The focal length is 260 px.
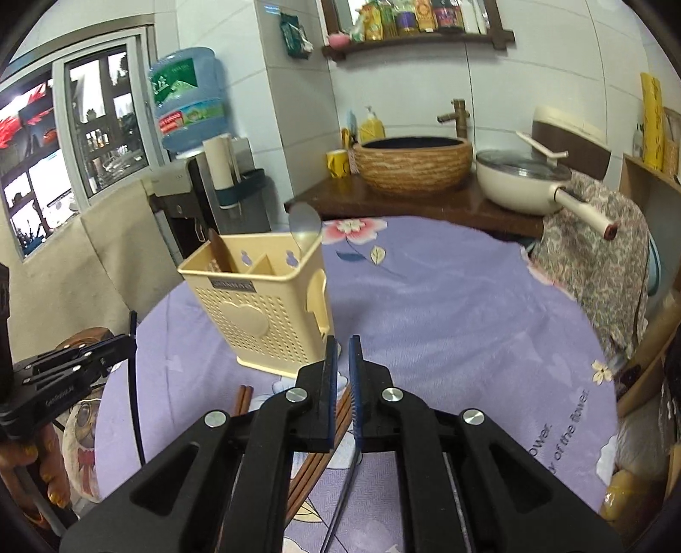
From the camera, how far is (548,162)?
466 mm

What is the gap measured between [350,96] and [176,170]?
2.524ft

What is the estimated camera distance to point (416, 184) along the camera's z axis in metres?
0.661

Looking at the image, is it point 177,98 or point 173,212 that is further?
point 173,212

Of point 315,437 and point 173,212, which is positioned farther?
point 173,212

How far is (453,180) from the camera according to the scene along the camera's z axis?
660mm

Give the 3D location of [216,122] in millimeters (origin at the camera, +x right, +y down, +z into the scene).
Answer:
(-436, -542, 735)

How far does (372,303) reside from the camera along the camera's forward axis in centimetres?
37.4

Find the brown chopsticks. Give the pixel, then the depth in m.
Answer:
[243, 399], 0.270 m

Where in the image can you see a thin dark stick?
[341, 504]

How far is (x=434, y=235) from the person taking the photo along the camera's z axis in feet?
1.641

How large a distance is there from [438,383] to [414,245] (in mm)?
292

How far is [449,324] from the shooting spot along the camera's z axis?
0.309m

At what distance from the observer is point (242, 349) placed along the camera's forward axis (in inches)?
11.60

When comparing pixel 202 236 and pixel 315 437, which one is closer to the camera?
pixel 315 437

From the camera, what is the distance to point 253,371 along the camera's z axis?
1.004ft

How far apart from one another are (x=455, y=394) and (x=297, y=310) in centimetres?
18.0

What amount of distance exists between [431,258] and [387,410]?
39.9cm

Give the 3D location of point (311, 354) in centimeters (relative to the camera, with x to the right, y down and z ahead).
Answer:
(-2.9, 7.8, 25.3)

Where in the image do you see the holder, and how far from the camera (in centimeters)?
[260, 315], 23.1 centimeters
